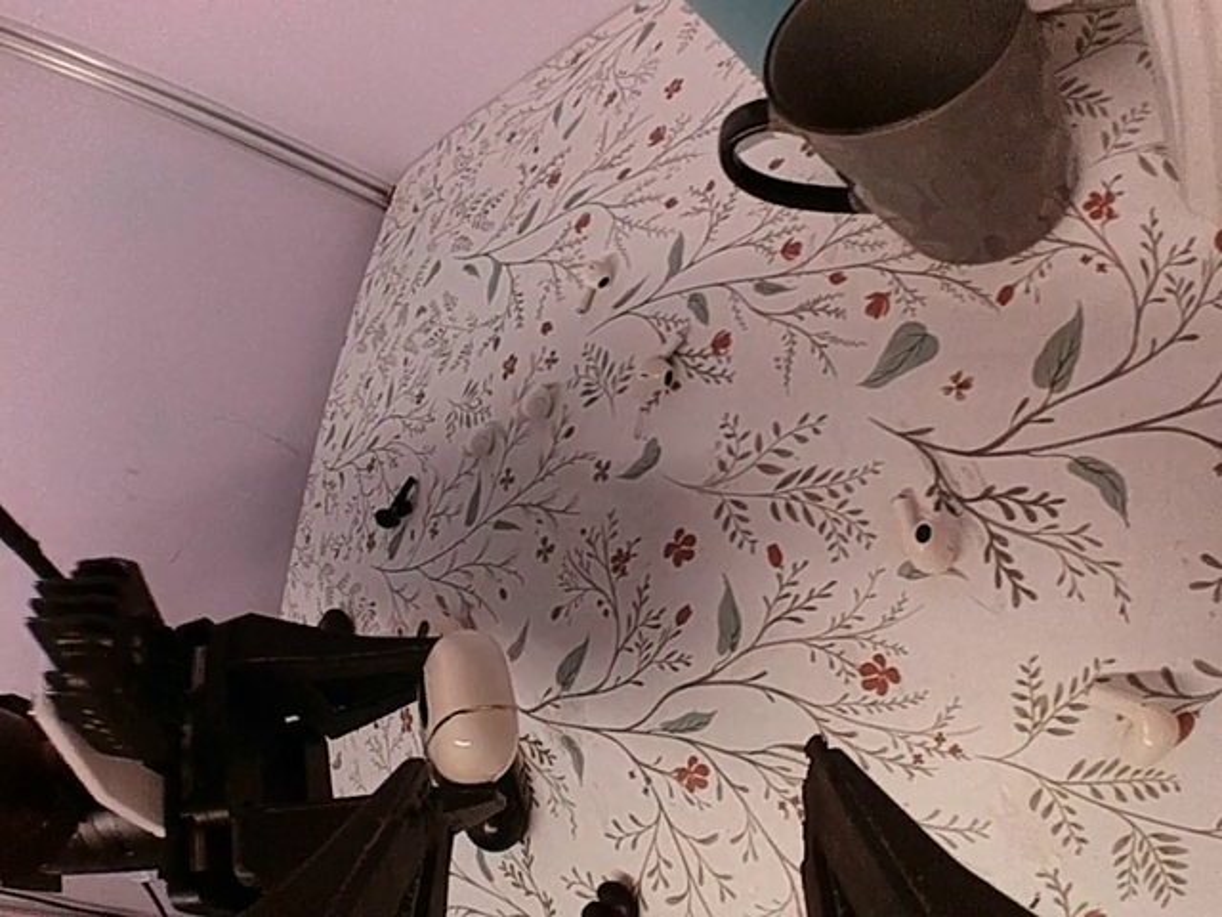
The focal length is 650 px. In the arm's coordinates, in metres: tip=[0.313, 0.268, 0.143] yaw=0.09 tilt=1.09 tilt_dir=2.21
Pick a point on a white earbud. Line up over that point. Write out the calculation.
White earbud: pixel (930, 535)
Spot straight below the gripper: (922, 733)
Error right in the picture ≈ 0.015 m
Error up in the picture ≈ 0.060 m
Picture right, in the arm's axes = (cos(yaw), sin(yaw)) = (cos(0.09), sin(0.09)) = (0.996, 0.090)
Picture up, in the arm's axes = (-sin(yaw), cos(yaw)) = (-0.090, 0.996)
Move = error right * picture right + error up * picture up = 0.015 * (0.996, 0.090) + 0.060 * (-0.090, 0.996) = (0.010, 0.061) m
Goal = tip + move = (0.313, 0.268) + (0.010, 0.061) = (0.323, 0.329) m
Distance to move = sqrt(0.010^2 + 0.061^2) = 0.062 m
Lined up before moving (within 0.02 m)? 0.062 >= 0.02, so no
